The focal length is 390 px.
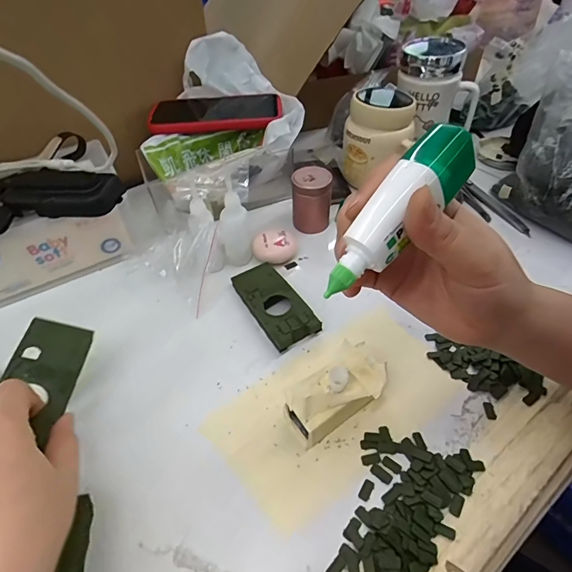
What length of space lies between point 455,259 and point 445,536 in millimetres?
194

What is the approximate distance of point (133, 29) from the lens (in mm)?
551

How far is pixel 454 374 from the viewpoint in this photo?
333 mm

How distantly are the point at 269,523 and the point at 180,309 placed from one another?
211 mm

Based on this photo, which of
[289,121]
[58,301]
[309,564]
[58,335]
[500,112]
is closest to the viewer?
[309,564]

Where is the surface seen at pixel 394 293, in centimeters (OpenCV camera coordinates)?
(7.2, 0.5, 25.5)

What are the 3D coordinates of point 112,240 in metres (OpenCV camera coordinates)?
(-0.193, -0.050, 0.428)

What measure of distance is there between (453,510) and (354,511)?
0.223 feet

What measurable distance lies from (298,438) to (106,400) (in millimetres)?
174

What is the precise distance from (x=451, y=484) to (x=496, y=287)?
163 millimetres

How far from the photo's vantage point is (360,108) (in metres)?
0.458

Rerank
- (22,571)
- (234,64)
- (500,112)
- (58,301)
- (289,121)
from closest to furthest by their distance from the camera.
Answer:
(22,571) < (58,301) < (289,121) < (234,64) < (500,112)

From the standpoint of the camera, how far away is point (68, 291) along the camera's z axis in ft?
1.415

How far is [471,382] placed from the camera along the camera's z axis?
0.327 metres

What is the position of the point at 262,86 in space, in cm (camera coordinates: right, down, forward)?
(-3.2, -27.4, 53.0)

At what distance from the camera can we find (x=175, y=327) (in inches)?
15.08

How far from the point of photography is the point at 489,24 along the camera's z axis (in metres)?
0.823

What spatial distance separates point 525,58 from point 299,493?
69.1 centimetres

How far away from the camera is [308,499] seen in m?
0.276

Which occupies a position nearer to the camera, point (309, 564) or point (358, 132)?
point (309, 564)

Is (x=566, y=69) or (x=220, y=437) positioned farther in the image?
(x=566, y=69)

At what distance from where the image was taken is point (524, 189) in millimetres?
450

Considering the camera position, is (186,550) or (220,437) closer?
(186,550)
